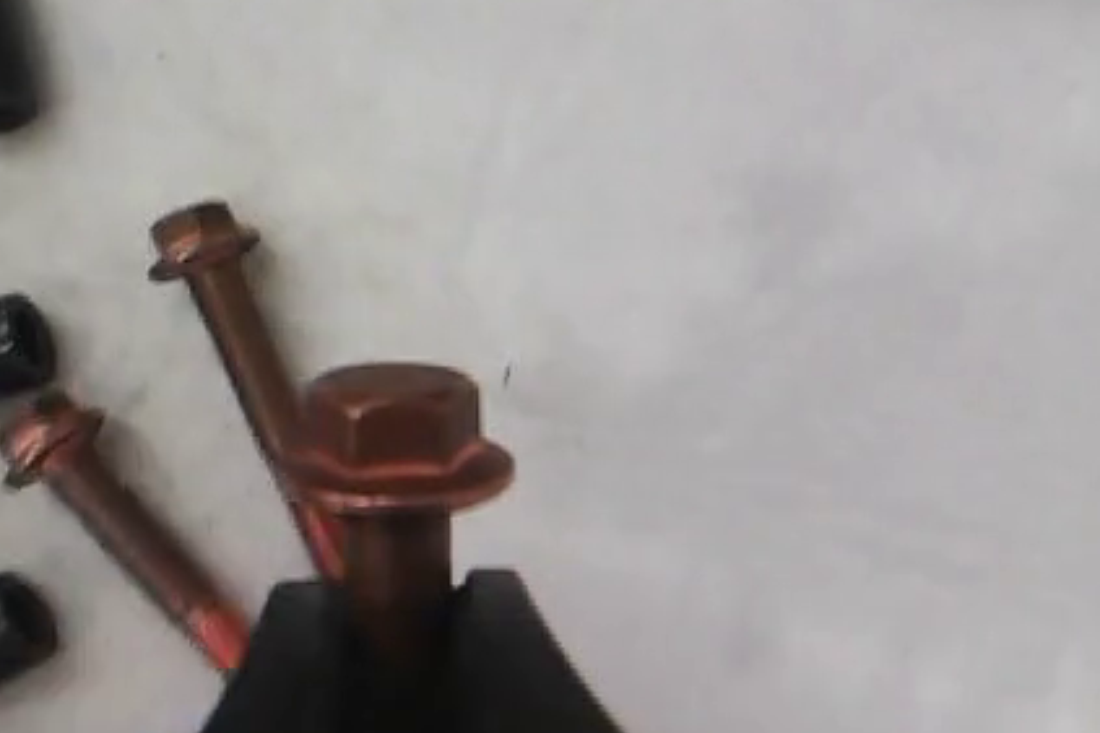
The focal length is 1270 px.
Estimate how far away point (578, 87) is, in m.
0.22
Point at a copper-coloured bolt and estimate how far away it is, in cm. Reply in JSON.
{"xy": [393, 453], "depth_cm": 9.9}
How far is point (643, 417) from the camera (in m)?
0.21
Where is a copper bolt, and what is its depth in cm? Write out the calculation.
Pixel: (48, 445)
Edges: (19, 417), (243, 614)
Apparent size = sqrt((243 - 19)**2 + (614 - 417)**2) = 298 px
True size ~ 5.1 cm
Distance from the camera = focal length * true size / apparent size = 1270 * 5.1 / 298 = 21.7 cm
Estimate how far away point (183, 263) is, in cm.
21.3
